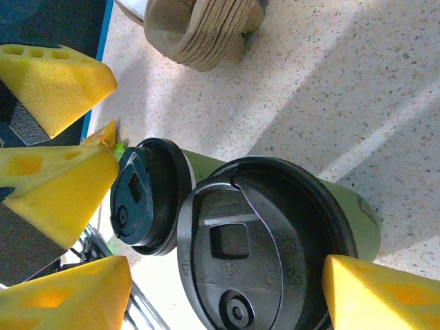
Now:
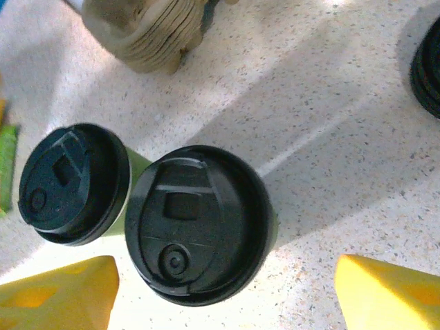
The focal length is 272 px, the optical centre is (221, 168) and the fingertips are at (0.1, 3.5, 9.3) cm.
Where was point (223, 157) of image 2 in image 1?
[271, 167]
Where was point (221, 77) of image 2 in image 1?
[291, 52]
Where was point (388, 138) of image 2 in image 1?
out of view
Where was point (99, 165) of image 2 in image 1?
[159, 181]
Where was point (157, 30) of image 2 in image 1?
[207, 23]
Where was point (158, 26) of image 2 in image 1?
[207, 19]
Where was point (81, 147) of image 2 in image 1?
[144, 165]
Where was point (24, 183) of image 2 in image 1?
[113, 199]
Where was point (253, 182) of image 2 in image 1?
[312, 192]
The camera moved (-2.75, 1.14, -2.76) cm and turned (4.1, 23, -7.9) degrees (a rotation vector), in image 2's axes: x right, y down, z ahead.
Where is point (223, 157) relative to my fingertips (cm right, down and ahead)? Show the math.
Same point in image 1: (271, 167)
Lens distortion: small
With the camera's turn undone = (271, 167) rotated by (-4.1, -23, 7.9) degrees = (159, 186)
Shift in x = 159 - 223 = -64 px
Pixels from centre = 159 - 221 = -62 px
Depth = (focal length * move right - pixels from centre * move ahead) / shift = (272 * (-2.75) - (-62) * (-2.76)) / (-64) = (-748 - 171.12) / (-64) = -919.12 / (-64) = 14.4 cm
Right of the camera = (x - centre x) * depth / focal length = (223 - 221) * 14.4 / 272 = 0.1 cm
Down from the camera = (y - centre y) * depth / focal length = (157 - 168) * 14.4 / 272 = -0.6 cm
From the fingertips = (right, down, depth) - fingertips = (0.1, -0.6, 14.4) - (0.1, 3.5, 9.3) = (0.0, -4.1, 5.1) cm
Would the fingertips close on that exact spot? no
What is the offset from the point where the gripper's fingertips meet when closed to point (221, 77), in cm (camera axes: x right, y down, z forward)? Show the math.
Same point in image 1: (291, 52)
Lens distortion: small
With the camera's turn undone = (291, 52) rotated by (-4.1, -23, 7.9) degrees = (193, 80)
Shift in x = 193 - 221 = -28 px
Pixels from centre = 193 - 221 = -28 px
Depth = (focal length * move right - pixels from centre * move ahead) / shift = (272 * (-2.75) - (-28) * (-2.76)) / (-28) = (-748 - 77.28) / (-28) = -825.28 / (-28) = 29.5 cm
Right of the camera = (x - centre x) * depth / focal length = (221 - 221) * 29.5 / 272 = 0.0 cm
Down from the camera = (y - centre y) * depth / focal length = (77 - 168) * 29.5 / 272 = -9.9 cm
From the fingertips = (right, down, depth) - fingertips = (0.0, -9.9, 29.5) - (0.1, 3.5, 9.3) = (-0.1, -13.4, 20.2) cm
Would the fingertips close on that exact spot? no
